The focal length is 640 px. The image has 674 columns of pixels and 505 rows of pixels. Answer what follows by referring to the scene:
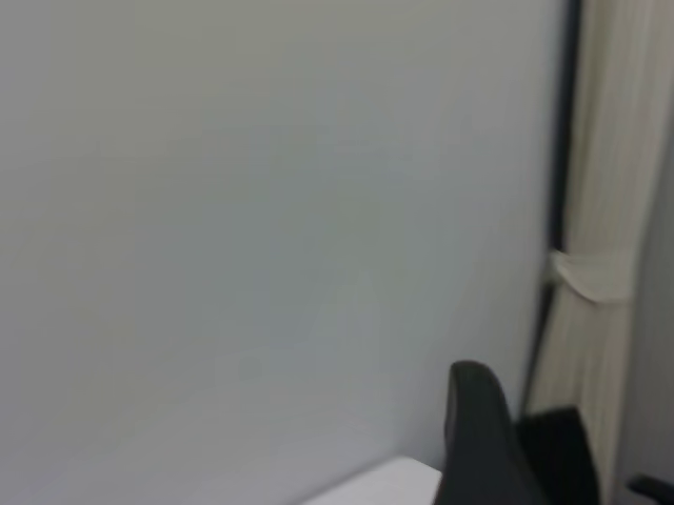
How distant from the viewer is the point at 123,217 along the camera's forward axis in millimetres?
650

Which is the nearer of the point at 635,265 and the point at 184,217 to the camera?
the point at 184,217

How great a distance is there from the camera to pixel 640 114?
3.995ft

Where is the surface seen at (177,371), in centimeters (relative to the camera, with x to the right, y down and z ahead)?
(-18.9, 12.7, 73.3)

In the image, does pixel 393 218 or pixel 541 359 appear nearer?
pixel 393 218

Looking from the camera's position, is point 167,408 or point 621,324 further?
point 621,324

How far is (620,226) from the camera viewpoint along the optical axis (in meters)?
1.291

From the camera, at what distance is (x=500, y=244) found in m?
1.198

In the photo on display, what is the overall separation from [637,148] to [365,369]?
2.285 feet

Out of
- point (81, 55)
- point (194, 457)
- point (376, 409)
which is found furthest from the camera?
point (376, 409)

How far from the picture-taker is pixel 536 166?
1.218 m

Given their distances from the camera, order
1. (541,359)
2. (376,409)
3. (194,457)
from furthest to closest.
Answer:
(541,359) > (376,409) > (194,457)

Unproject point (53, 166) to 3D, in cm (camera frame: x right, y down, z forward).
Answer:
(-26.1, -8.4, 58.5)

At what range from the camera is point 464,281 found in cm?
114.0

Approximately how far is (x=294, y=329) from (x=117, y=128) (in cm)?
35.5

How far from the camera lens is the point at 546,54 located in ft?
3.720

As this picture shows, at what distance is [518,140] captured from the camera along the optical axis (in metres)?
1.144

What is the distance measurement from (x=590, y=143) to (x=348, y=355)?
0.641 meters

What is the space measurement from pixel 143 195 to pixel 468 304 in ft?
2.232

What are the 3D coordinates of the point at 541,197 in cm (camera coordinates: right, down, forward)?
(38.5, -12.3, 126.4)

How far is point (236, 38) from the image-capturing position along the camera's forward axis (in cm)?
67.1

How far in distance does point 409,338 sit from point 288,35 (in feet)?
1.758

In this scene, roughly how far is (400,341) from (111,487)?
49.6cm
